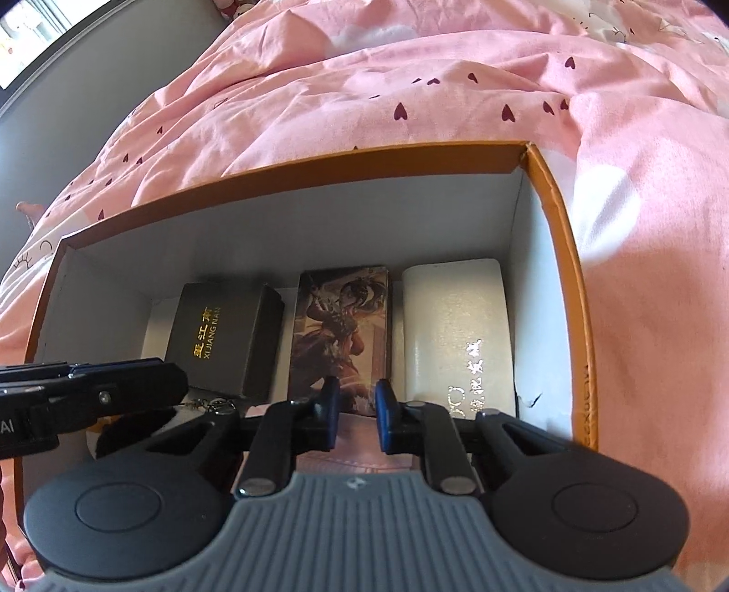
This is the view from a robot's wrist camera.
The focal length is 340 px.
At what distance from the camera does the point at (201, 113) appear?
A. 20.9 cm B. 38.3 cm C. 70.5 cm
B
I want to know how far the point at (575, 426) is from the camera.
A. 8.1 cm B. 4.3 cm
A
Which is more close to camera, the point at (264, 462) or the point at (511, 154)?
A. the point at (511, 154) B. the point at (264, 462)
B
